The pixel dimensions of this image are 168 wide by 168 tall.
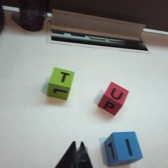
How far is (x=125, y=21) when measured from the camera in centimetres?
61.0

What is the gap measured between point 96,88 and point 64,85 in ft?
0.373

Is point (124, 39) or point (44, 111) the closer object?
point (44, 111)

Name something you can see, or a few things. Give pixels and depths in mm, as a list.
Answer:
- blue block (122, 148): 288 mm

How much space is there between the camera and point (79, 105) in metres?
0.386

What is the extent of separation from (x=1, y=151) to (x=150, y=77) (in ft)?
1.490

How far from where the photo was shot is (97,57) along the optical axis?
1.708ft

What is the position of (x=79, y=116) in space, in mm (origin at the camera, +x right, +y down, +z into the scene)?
(-10, 76, 367)

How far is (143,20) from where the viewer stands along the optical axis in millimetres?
643

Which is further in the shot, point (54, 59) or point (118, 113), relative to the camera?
point (54, 59)

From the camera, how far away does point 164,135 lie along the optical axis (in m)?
0.384

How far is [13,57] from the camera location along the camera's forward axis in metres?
0.436

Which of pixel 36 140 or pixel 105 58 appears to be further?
pixel 105 58

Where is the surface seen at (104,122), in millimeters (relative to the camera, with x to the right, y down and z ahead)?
(49, 91, 372)

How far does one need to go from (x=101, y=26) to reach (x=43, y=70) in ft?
1.006

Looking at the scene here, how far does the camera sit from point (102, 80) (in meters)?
0.460

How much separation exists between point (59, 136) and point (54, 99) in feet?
0.300

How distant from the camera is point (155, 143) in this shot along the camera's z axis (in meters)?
0.367
